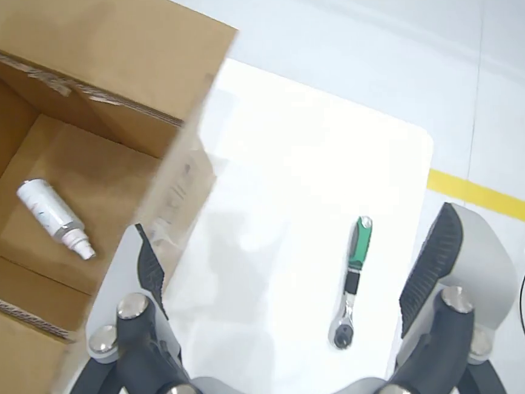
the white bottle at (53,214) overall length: 13.8 cm.
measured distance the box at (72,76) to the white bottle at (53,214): 19.7 cm.
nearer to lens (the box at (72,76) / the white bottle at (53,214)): The box.
